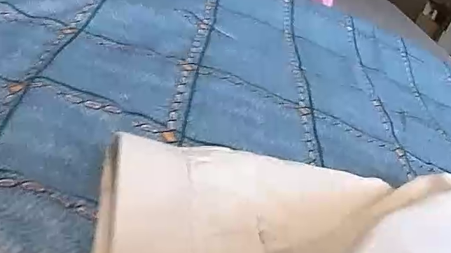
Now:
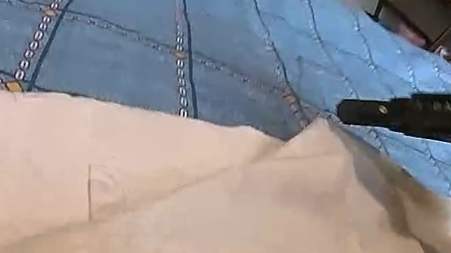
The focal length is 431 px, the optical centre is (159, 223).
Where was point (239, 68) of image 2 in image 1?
[353, 123]
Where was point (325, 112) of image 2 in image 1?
[428, 164]
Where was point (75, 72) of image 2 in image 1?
[218, 125]
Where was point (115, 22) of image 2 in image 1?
[244, 78]
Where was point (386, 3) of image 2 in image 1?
out of view
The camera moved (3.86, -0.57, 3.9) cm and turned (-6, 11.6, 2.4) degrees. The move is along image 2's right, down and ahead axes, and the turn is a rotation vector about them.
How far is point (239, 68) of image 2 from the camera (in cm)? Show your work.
Same point in image 1: (353, 123)
Lens distortion: too large to triangulate
Depth ≈ 43.7 cm
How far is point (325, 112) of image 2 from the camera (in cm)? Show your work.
Same point in image 1: (428, 164)
Lens distortion: too large to triangulate
Depth ≈ 46.1 cm
